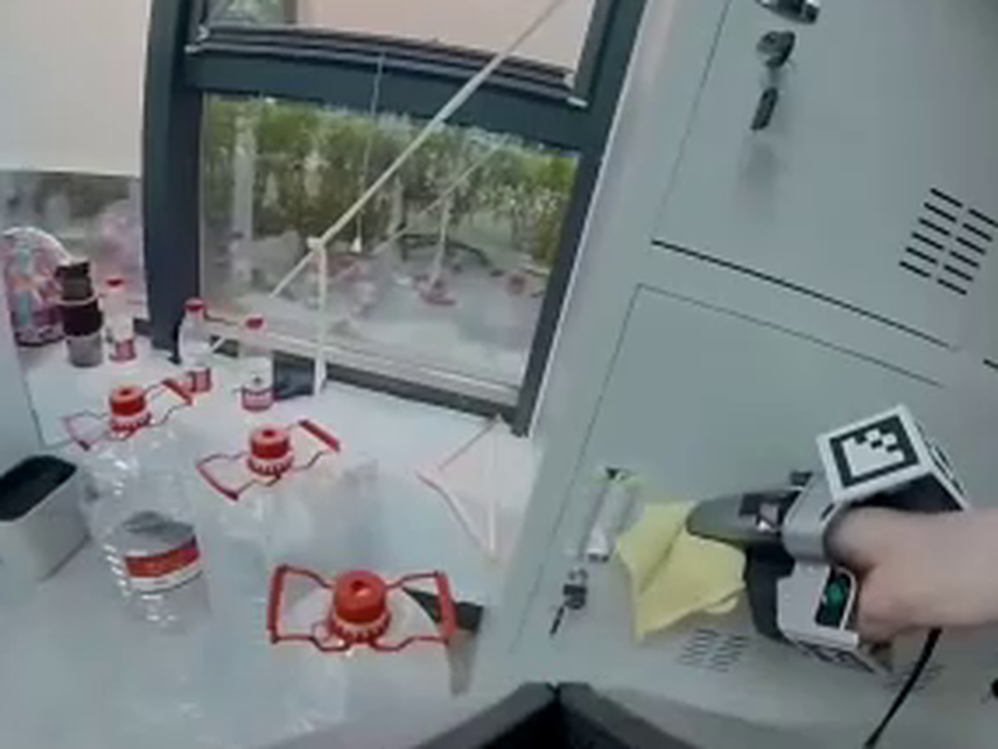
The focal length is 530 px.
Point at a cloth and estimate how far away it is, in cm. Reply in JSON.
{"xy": [670, 565], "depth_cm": 41.8}
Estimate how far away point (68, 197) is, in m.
1.144
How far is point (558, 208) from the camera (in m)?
1.051
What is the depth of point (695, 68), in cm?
28.3
